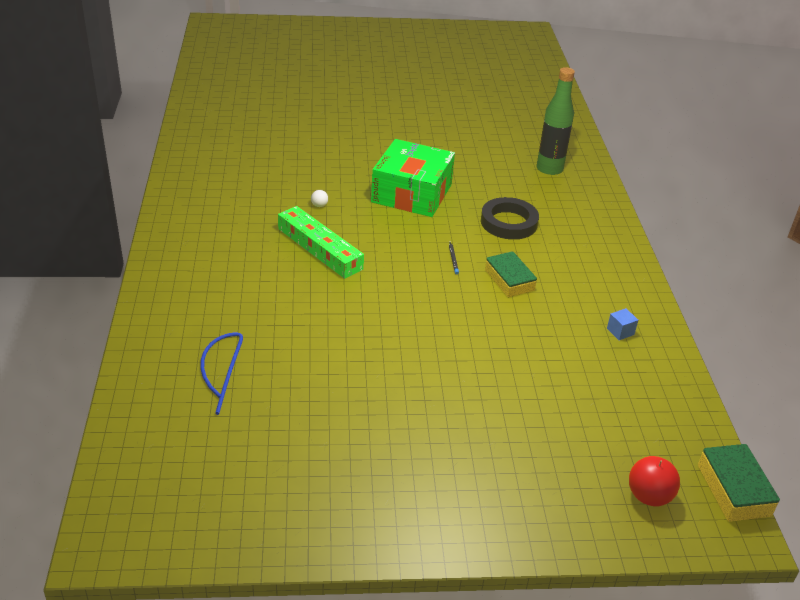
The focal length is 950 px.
Query: Work out how far the block at pixel 622,324 is from the box at pixel 412,177. Use meters. Reply in plain English.
Result: About 0.52 meters.
Query: Estimate the extra distance from the camera to the bottle at pixel 557,126 compared with the block at pixel 622,324. Use meters. Reply in plain English.
Result: 0.36 meters more distance.
Query: How far away does the box at pixel 412,177 sit from the point where this was shot in meters? Reply in plain English.
Result: 1.89 meters from the camera.
Query: Tell me the depth offset from point 517,226 to point 446,120. Use meters. Reply in plain English.
Result: Approximately 0.37 meters.
Query: From the camera, how far is point 517,23 in meters? Reply in plain English.
Result: Maybe 2.71 meters.
Query: Let me check the distance from the bottle at pixel 557,126 to point 167,38. Use meters. Reply in plain English.
Result: Estimated: 2.62 meters.
Query: What's farther from the viewpoint: point 245,60 or point 167,38? Reply in plain English.
Result: Point 167,38 is the more distant one.
